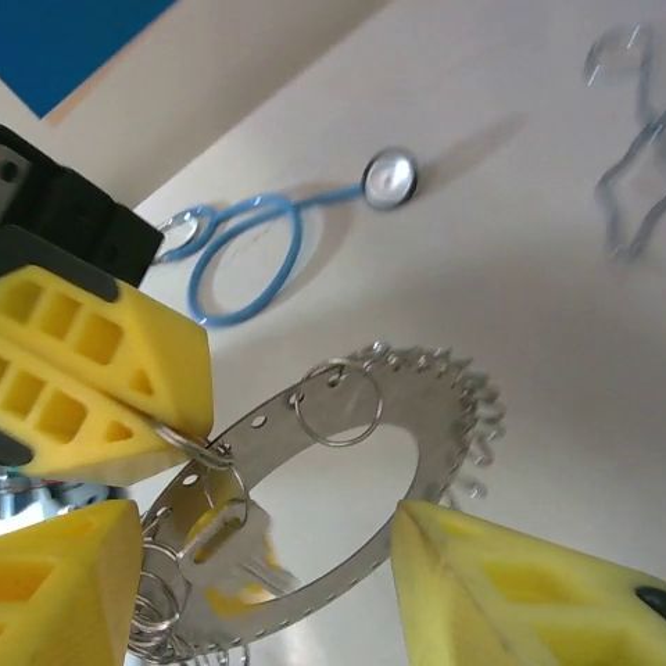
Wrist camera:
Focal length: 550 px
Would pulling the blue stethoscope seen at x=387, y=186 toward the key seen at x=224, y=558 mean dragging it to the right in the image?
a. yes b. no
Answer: b
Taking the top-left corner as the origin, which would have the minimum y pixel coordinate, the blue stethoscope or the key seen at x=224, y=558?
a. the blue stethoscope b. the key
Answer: a
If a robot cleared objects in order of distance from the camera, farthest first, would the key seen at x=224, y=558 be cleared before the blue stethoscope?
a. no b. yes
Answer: a
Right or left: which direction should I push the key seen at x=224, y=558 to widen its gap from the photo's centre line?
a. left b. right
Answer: a
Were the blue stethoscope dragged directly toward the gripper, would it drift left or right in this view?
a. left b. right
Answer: a
